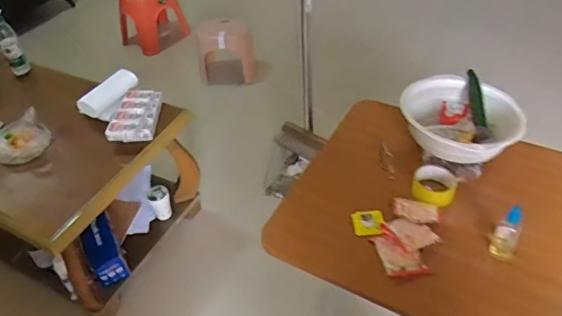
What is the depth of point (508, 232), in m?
0.93
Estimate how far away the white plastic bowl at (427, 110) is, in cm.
118.4
